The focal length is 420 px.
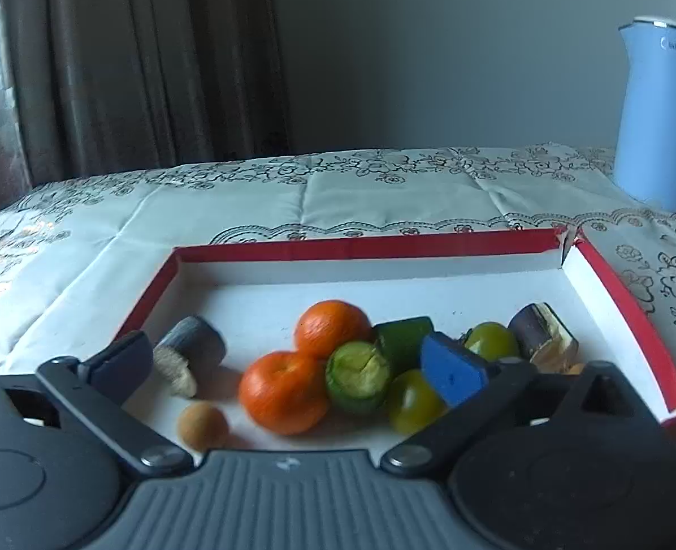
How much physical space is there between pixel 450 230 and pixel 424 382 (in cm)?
22.2

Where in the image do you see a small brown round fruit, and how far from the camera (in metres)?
(204,426), 0.184 metres

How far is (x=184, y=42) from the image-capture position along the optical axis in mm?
813

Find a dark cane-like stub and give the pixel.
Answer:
[189, 352]

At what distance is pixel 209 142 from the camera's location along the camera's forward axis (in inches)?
37.80

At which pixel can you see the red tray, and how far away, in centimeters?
(629, 315), 22.2 centimeters

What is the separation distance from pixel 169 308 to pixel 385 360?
0.564ft

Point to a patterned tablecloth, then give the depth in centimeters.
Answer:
(243,197), 46.8 centimeters

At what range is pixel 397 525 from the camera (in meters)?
0.050

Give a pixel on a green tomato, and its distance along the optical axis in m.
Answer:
(413, 401), 0.188 m

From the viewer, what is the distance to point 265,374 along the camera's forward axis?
0.198 metres

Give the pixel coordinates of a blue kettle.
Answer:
(668, 111)

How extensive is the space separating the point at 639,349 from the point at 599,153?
507 millimetres

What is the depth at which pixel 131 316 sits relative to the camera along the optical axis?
0.241 meters

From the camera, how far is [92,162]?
0.673 m

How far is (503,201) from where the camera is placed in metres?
0.432

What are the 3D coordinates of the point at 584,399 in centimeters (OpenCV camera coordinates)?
(5.4, 2.8, 7.8)

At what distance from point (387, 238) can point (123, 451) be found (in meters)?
0.263

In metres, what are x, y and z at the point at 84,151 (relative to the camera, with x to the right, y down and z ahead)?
(-0.465, -0.222, 0.651)

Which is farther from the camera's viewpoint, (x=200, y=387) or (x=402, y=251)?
(x=402, y=251)

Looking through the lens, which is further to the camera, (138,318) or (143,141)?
(143,141)

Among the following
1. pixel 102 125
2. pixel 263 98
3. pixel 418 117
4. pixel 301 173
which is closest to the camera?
pixel 301 173

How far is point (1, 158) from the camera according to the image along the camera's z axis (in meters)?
0.569
